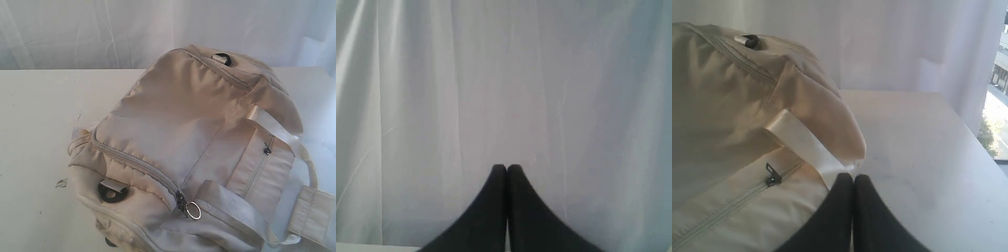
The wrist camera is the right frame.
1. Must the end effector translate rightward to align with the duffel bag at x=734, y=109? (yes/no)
No
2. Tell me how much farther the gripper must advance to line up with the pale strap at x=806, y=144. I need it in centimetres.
20.3 centimetres or so.
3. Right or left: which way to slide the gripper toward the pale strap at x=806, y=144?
My answer: left.
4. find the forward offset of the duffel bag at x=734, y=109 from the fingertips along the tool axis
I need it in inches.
Around 10.1 inches to go.
